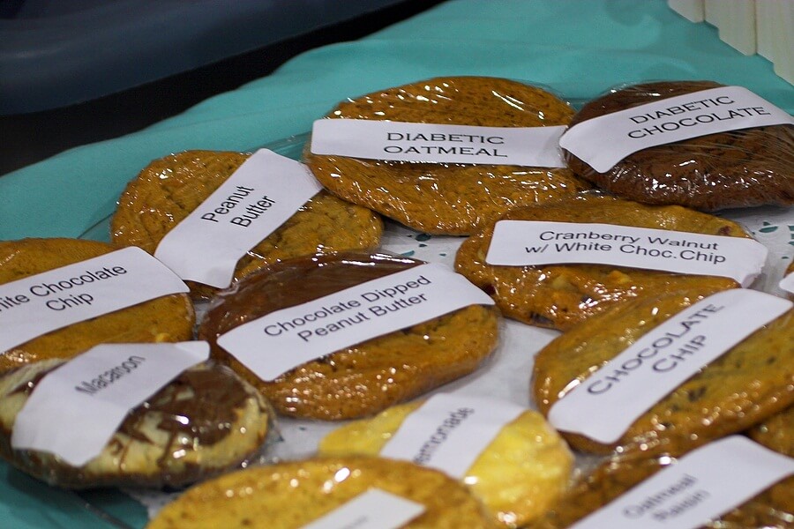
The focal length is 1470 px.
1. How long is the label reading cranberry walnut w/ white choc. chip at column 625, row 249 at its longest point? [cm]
Approximately 6.8 cm.
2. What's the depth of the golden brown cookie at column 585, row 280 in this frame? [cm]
Approximately 35.6 cm.
